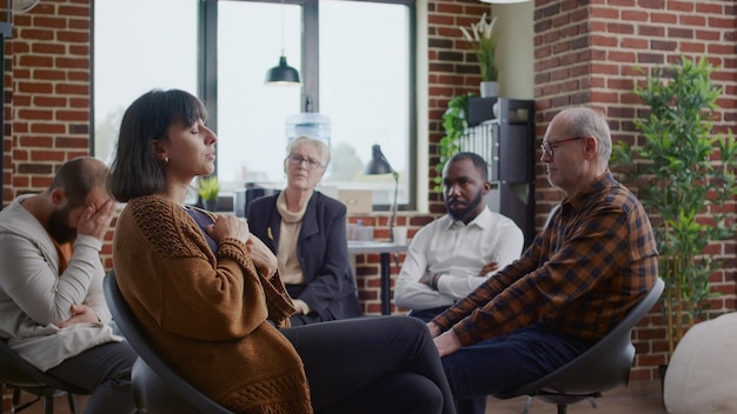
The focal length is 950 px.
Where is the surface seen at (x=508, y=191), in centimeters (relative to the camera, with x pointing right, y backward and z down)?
(83, -568, -9)

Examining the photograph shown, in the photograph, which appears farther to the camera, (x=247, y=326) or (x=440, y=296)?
(x=440, y=296)

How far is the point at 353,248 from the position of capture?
516 cm

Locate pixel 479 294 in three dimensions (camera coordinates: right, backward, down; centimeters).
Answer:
(34, -294, 27)

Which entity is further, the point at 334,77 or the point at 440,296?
the point at 334,77

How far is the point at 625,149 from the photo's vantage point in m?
4.97

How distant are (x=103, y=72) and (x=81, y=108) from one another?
53cm

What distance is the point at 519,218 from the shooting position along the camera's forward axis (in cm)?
570

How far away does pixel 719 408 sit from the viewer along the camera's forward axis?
5.78ft

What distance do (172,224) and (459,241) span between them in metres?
2.08

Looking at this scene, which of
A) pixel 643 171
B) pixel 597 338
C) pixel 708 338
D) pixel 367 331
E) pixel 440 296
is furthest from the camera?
pixel 643 171

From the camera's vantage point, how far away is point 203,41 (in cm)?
626

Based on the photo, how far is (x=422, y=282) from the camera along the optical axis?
3.91 metres

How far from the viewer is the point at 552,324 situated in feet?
9.09

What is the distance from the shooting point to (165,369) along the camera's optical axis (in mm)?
2023

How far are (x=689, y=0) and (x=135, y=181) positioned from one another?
4.13 metres

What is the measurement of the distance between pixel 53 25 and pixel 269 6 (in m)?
1.47

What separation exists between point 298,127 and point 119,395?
3.69m

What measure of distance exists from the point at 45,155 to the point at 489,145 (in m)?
2.63

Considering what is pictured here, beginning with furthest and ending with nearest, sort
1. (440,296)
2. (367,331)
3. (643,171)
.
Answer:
(643,171), (440,296), (367,331)

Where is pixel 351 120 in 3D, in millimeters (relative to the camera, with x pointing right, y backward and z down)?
(-118, -6602, -599)

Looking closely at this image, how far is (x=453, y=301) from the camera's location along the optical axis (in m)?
3.77
